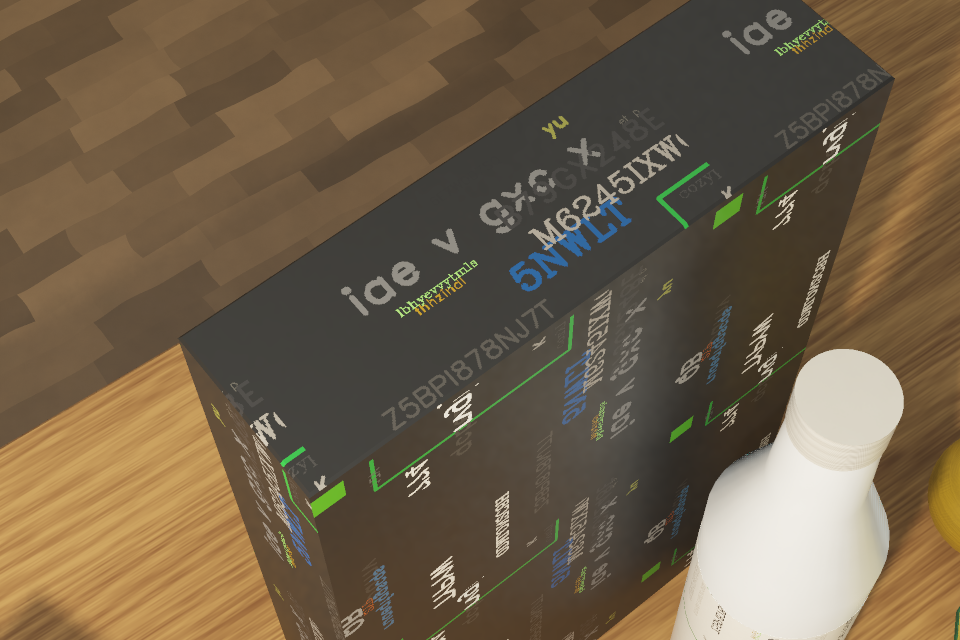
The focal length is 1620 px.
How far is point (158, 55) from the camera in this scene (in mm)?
1577

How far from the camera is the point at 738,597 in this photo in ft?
1.711

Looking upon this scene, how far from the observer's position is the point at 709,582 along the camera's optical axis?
538 millimetres

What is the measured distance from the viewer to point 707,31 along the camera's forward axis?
0.432m

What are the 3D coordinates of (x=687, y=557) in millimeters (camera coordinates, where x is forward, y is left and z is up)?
(655, -84, -96)

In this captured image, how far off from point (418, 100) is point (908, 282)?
2.856 feet

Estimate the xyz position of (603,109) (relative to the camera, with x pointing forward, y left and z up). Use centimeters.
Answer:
(42.0, -3.2, 5.5)

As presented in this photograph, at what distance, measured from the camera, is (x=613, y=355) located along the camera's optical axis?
432mm

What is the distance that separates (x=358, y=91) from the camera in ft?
5.090

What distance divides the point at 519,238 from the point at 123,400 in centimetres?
35.6

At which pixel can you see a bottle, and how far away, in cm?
[799,514], 48.4 cm

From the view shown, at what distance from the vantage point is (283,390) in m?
0.380

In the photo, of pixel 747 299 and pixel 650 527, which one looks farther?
pixel 650 527

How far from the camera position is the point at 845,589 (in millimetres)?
509

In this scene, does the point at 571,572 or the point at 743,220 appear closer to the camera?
the point at 743,220

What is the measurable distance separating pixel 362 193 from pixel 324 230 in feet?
0.171

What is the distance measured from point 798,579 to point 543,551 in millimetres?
80

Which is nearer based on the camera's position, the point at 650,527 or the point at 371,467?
the point at 371,467
